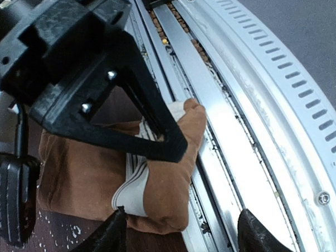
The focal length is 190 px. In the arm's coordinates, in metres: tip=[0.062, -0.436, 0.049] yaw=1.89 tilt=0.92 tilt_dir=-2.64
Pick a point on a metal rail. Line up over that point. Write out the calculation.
Metal rail: at (240, 146)
Spot straight below the gripper: (183, 218)
Gap right in the picture ≈ 0.039 m
Gap up in the picture ≈ 0.051 m
Picture right, in the arm's axes = (cos(yaw), sin(yaw)) = (cos(1.89), sin(1.89)) = (-0.314, 0.949)
Picture up, in the arm's axes = (-sin(yaw), cos(yaw)) = (-0.949, -0.314)
Move = gap right · picture right + gap up · picture up = 0.039 · (-0.314, 0.949) + 0.051 · (-0.949, -0.314) = (-0.061, 0.021) m
Goal = tip + move = (0.062, -0.436) + (-0.061, 0.021) = (0.001, -0.415) m
Distance to move = √((-0.061)² + 0.021²) = 0.065 m
Lined up already (within 0.02 m)? 0.065 ≥ 0.02, so no
